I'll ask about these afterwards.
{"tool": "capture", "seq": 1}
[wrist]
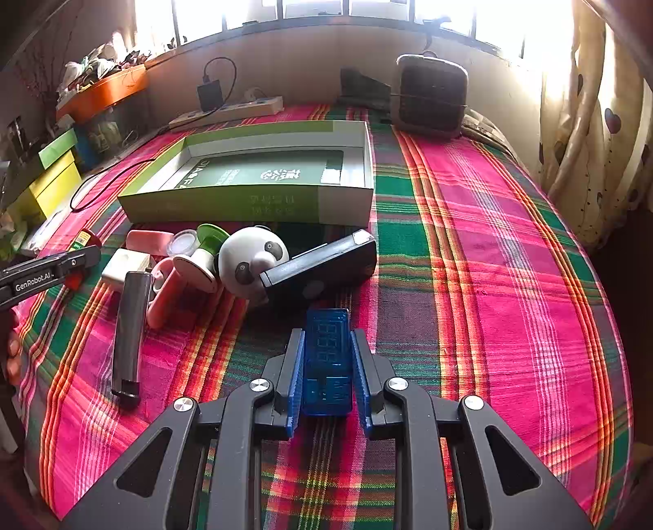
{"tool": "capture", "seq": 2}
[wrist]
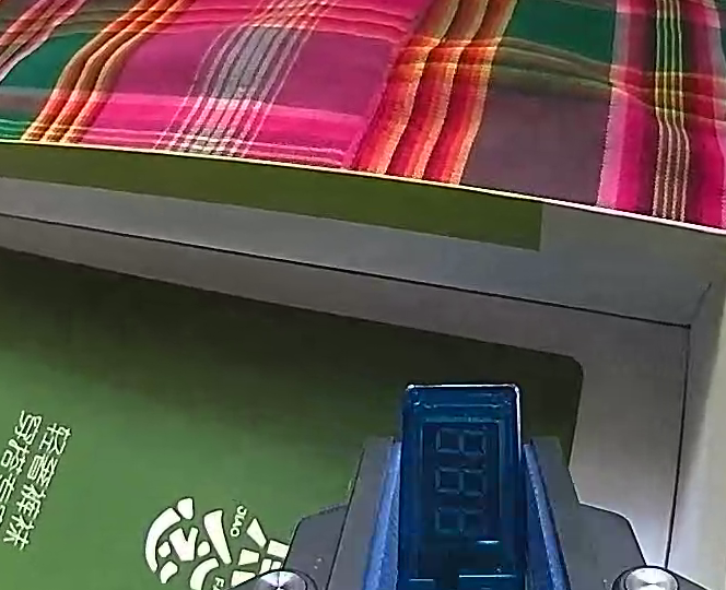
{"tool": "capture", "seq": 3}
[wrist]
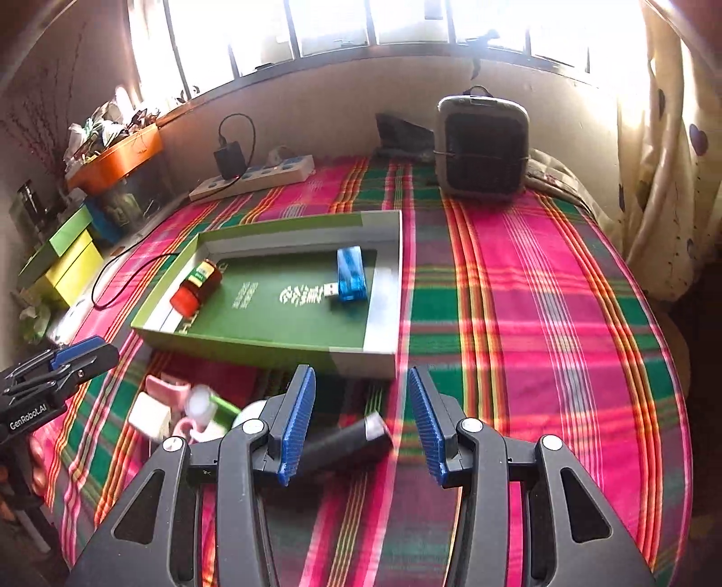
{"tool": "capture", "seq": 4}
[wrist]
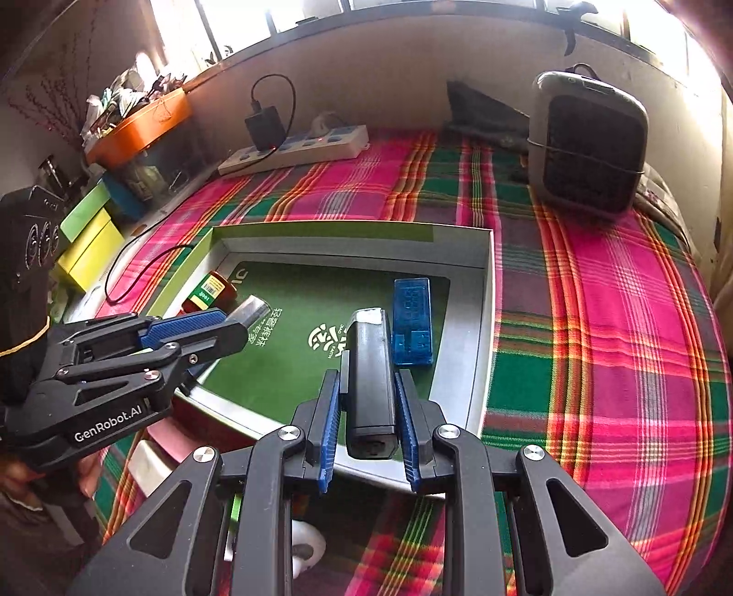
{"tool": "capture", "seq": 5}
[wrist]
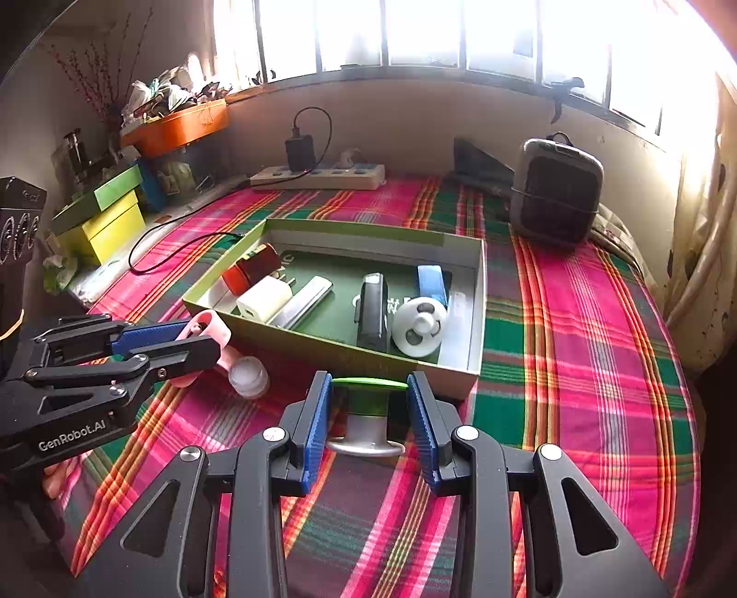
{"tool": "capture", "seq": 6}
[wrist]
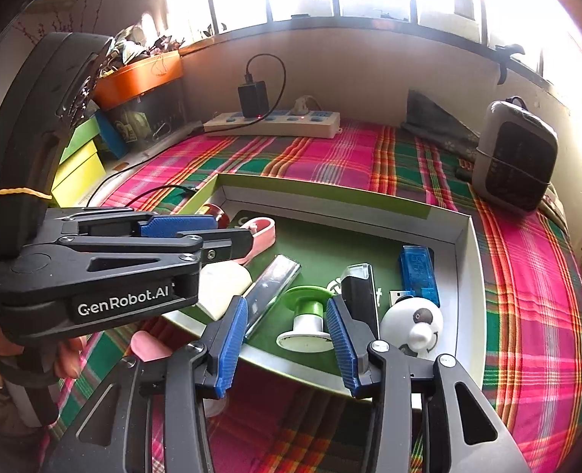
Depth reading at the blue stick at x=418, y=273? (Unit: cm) 14.3
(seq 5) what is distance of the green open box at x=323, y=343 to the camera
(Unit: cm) 17.5
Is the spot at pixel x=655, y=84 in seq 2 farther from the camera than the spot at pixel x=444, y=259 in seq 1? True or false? True.
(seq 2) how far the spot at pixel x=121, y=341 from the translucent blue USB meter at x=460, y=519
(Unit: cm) 9.6
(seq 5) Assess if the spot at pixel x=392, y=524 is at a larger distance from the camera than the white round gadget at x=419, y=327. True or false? False.
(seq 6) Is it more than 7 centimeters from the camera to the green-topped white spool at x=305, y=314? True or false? True.
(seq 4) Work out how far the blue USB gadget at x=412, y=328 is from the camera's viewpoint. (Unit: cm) 14.9
